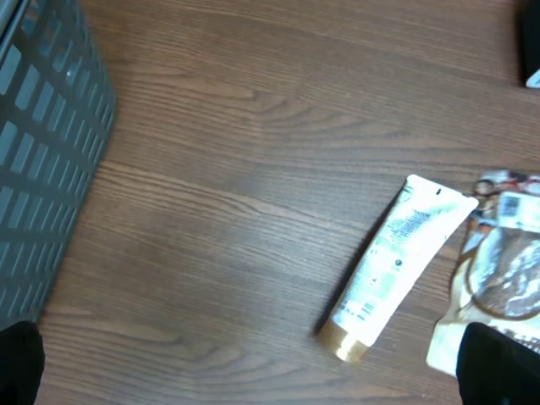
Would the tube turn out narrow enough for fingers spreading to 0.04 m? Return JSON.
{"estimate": false}

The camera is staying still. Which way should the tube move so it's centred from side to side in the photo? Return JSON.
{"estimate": "left"}

